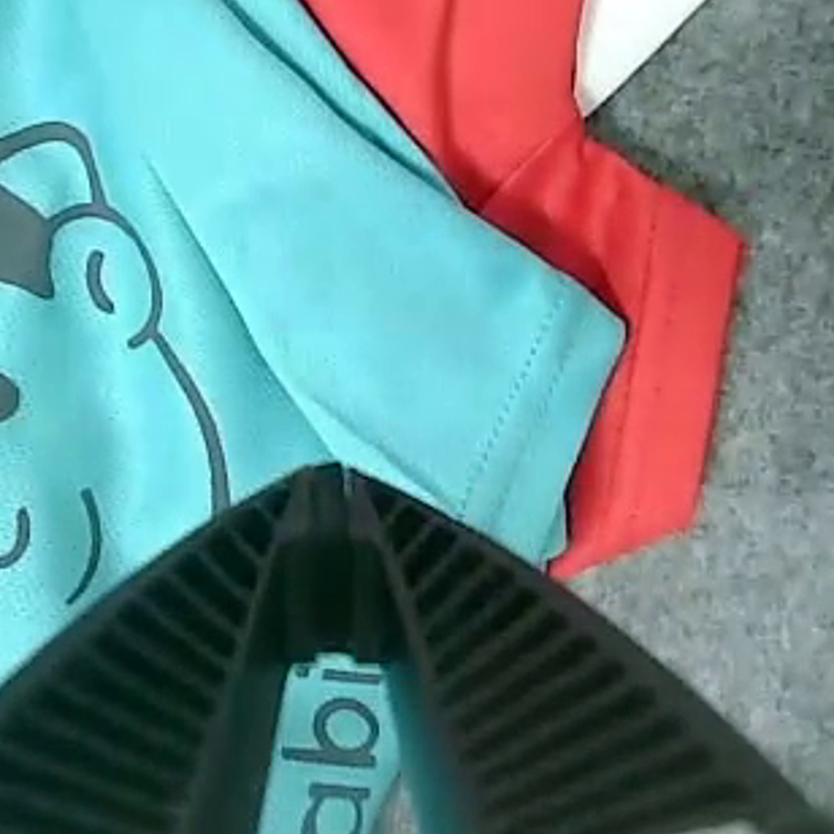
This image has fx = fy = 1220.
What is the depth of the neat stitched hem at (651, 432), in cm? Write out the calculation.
Physical size ≈ 6.9 cm
Endpoints: (617, 556), (713, 217)
Size in the image = sqrt((713 - 617)^2 + (556 - 217)^2) = 352 px
Depth = focal length * physical size / size in the image = 1220 * 6.9 / 352 = 23.9 cm
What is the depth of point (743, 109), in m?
0.244
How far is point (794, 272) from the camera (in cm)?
24.5
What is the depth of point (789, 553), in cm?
24.8
